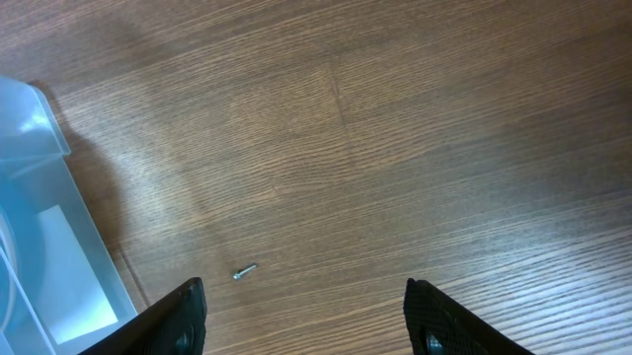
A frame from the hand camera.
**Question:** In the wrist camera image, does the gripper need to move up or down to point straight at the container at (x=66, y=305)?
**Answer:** down

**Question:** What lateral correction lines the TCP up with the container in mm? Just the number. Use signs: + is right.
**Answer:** -235

